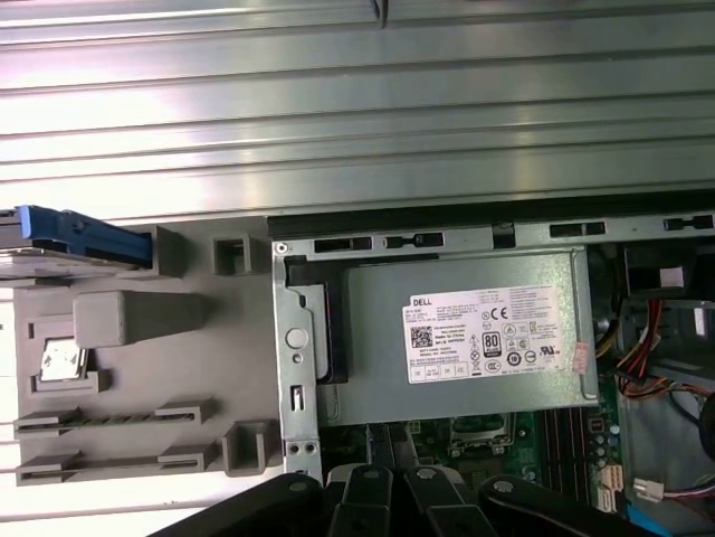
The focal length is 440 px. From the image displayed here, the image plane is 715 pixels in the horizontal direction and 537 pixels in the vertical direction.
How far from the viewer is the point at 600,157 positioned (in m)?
0.385

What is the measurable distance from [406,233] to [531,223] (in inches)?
2.35

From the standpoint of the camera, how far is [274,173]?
14.96 inches

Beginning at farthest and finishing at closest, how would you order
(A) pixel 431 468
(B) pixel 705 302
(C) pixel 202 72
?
(C) pixel 202 72 → (B) pixel 705 302 → (A) pixel 431 468

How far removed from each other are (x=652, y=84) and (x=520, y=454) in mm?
342

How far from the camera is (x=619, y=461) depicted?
35.1 centimetres

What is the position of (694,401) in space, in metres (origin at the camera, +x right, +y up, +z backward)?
(0.282, -0.106, -0.365)

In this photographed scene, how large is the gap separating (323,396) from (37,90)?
1.251 feet

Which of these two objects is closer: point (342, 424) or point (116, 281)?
point (342, 424)

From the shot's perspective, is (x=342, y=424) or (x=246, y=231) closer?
(x=342, y=424)

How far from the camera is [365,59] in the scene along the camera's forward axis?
0.385 metres

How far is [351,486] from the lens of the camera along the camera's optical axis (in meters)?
0.103

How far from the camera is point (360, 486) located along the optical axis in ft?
0.339

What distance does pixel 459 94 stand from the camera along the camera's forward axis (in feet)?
1.264

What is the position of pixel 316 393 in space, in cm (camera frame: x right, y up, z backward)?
(-2.0, -5.7, -21.2)

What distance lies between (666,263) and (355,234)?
0.519ft

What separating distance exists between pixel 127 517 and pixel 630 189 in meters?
0.513

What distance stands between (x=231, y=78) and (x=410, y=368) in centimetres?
30.6

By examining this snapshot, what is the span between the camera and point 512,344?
216mm

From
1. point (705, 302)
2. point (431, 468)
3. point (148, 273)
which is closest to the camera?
point (431, 468)

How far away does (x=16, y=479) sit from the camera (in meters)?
0.336

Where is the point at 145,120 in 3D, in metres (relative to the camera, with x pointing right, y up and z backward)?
(-0.184, 0.134, -0.381)

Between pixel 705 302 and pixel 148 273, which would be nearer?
pixel 705 302
